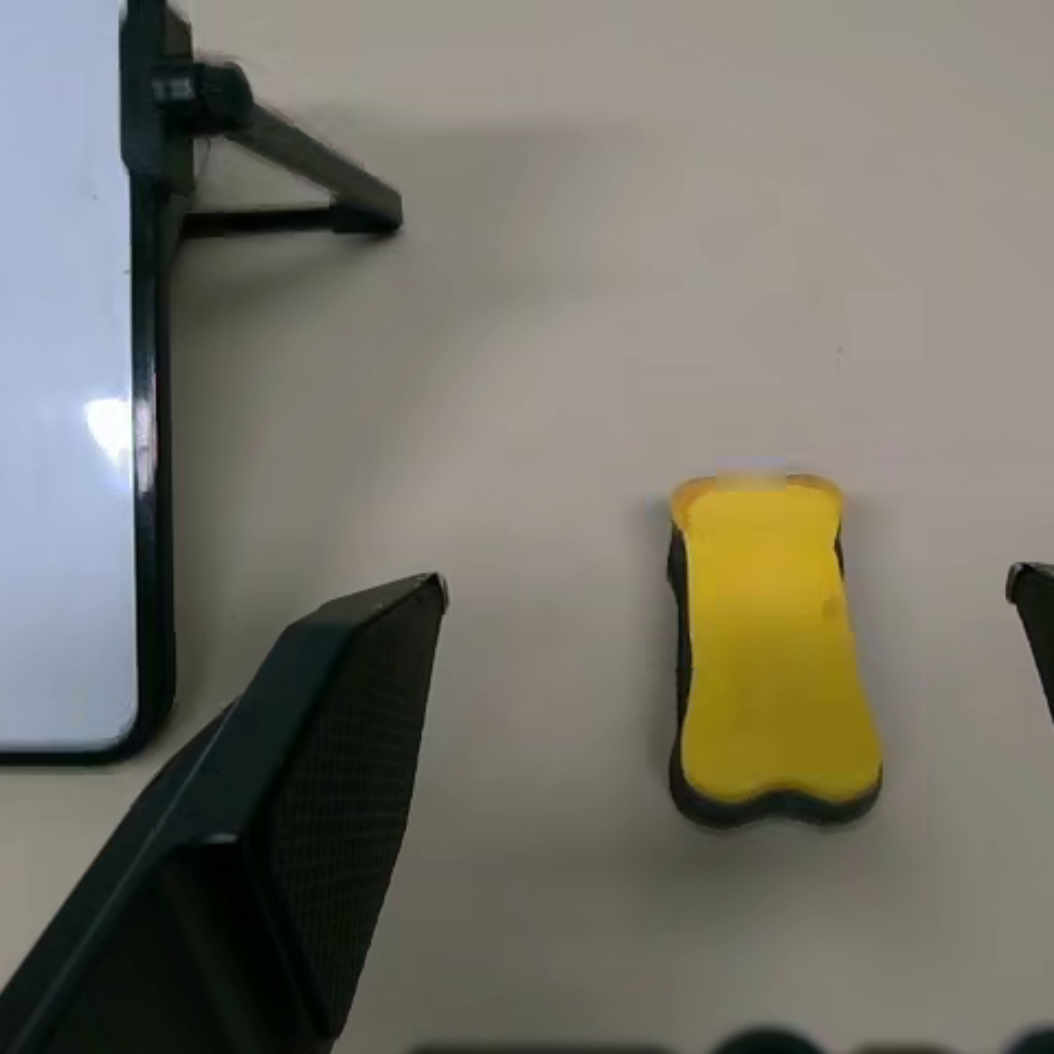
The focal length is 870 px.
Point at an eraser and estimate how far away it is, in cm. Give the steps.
Position in the image: (776, 653)
Endpoints: (773, 475), (776, 815)
Size in pixels = sqrt((776 - 773)**2 + (815 - 475)**2) = 340 px
Physical size ~ 6.9 cm
Depth = focal length * physical size / size in pixels = 870 * 6.9 / 340 = 17.7 cm
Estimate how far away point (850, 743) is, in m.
0.156
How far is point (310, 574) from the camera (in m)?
0.177
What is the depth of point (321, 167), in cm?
18.1
